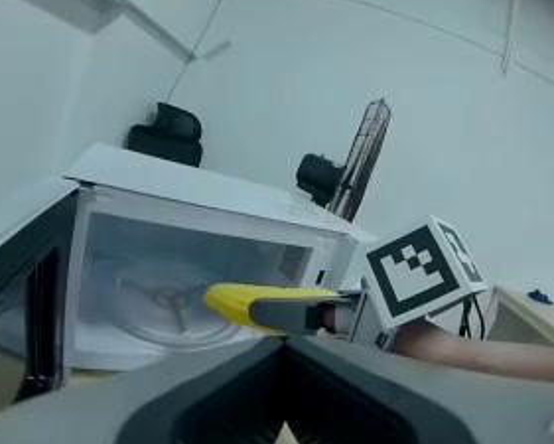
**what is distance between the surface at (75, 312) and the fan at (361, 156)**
112.1cm.

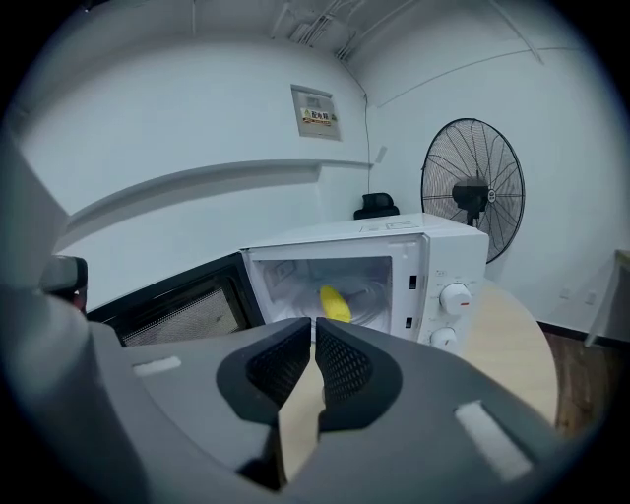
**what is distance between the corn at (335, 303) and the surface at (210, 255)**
101.1cm.

